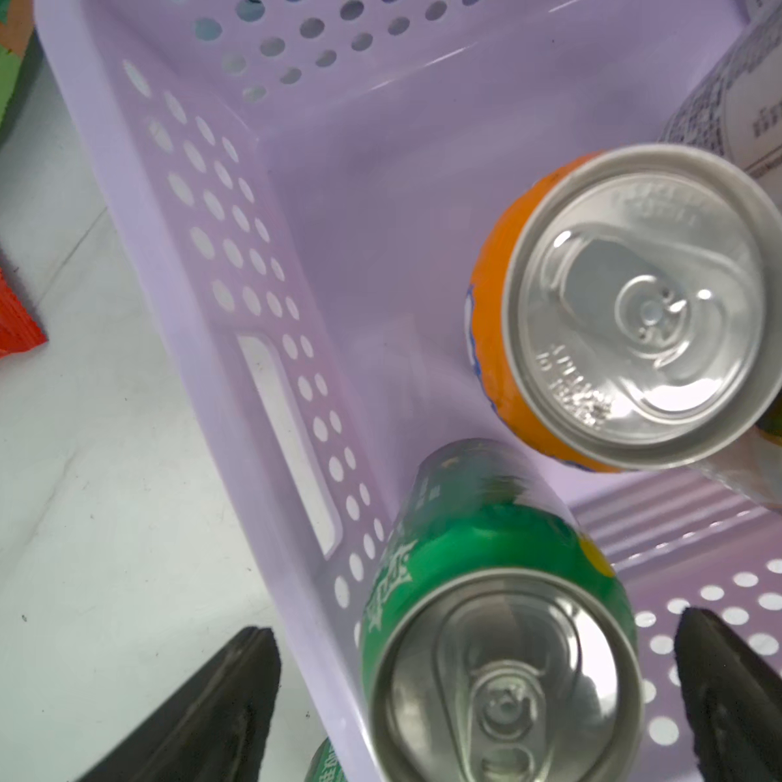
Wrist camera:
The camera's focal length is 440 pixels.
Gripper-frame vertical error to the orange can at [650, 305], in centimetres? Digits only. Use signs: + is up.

6.5

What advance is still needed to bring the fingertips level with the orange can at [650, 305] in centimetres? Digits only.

1.5

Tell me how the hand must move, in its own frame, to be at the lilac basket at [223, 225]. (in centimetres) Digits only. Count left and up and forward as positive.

[6.8, 7.0, 8.0]

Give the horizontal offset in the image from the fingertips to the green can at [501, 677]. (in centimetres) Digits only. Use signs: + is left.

-1.0

